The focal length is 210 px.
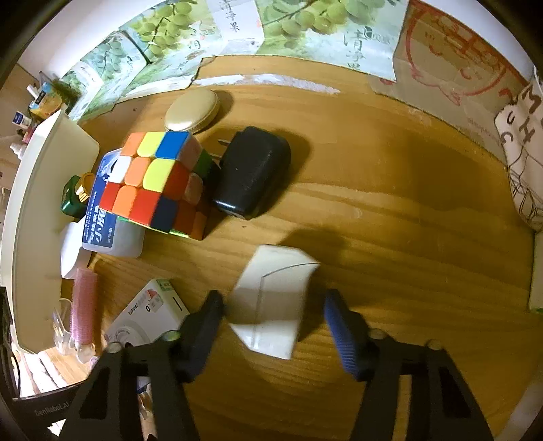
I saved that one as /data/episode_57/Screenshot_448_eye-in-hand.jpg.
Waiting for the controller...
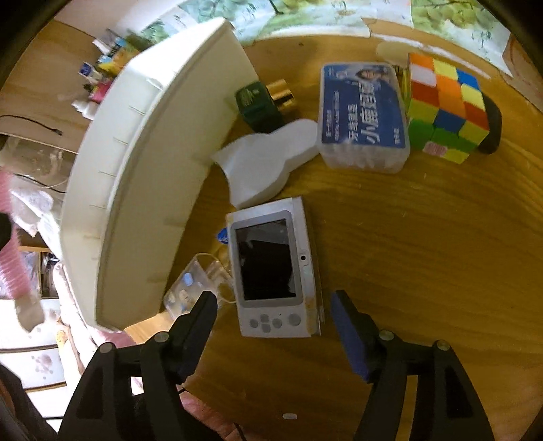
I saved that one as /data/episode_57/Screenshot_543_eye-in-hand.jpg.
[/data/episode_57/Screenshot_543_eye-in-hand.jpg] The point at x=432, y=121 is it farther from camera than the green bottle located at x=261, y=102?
No.
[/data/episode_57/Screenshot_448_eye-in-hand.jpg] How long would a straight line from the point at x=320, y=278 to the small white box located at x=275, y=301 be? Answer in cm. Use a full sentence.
A straight line from the point at x=320, y=278 to the small white box located at x=275, y=301 would be 3.8 centimetres long.
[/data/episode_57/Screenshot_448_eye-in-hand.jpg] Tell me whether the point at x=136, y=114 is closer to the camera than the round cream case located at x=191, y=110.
No.
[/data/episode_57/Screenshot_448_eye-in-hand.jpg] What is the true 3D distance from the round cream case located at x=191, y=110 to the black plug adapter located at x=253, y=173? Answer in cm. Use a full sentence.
Taking depth into account, the round cream case located at x=191, y=110 and the black plug adapter located at x=253, y=173 are 9.7 centimetres apart.
